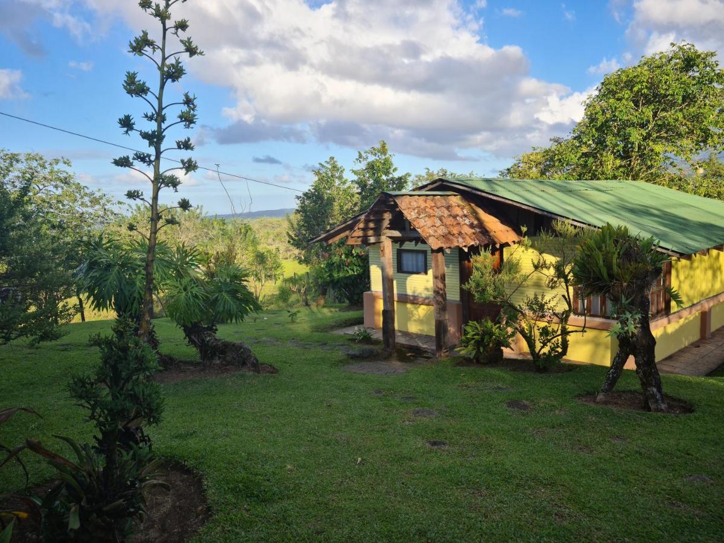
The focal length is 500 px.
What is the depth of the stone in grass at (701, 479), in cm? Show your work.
Endpoints: (688, 478), (710, 478)
Physical size ~ 26.3 cm
Size in the image = 710 - 688 = 22 px
Distance from the camera = focal length * physical size / size in the image = 500 * 26.3 / 22 = 597.7 cm
